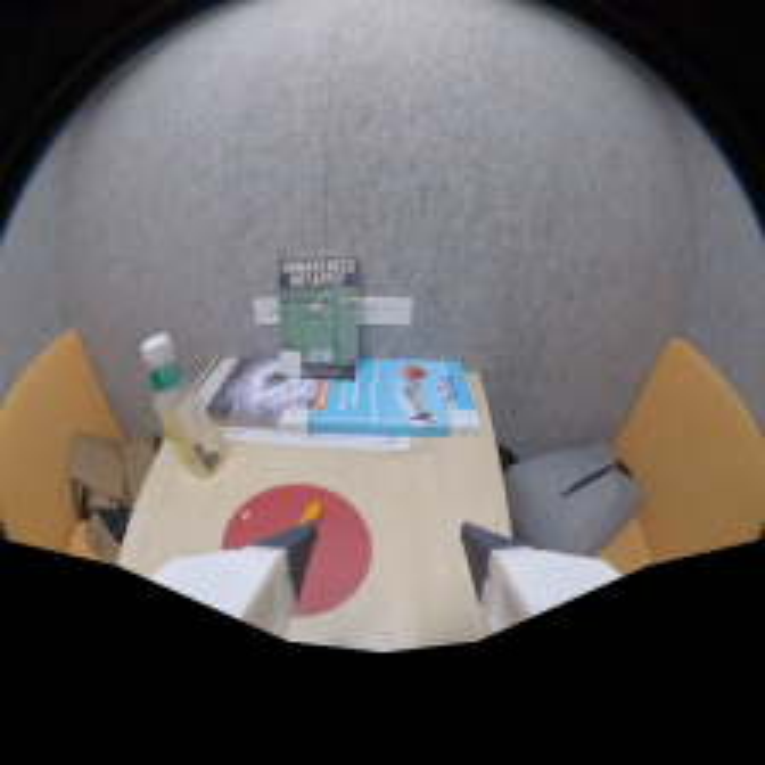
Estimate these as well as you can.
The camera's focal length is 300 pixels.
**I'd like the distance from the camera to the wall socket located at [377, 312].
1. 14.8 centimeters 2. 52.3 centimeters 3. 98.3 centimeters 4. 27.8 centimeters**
2

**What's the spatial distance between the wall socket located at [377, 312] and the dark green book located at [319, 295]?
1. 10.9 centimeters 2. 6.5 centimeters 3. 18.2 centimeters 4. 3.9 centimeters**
1

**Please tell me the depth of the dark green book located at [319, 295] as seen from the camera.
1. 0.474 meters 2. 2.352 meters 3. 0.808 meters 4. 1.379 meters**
1

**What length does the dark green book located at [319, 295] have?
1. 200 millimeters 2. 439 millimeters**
1

